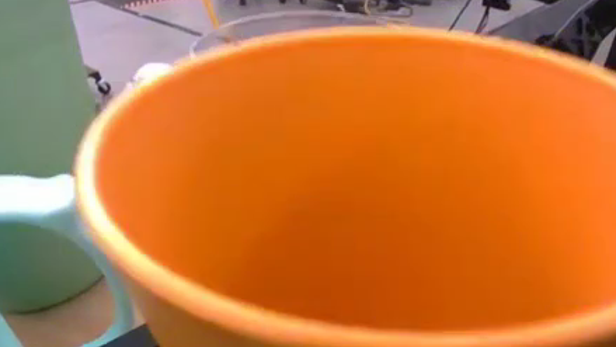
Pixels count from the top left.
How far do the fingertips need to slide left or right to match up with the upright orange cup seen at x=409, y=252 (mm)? right: 7 millimeters
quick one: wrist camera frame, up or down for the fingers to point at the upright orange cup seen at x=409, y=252 up
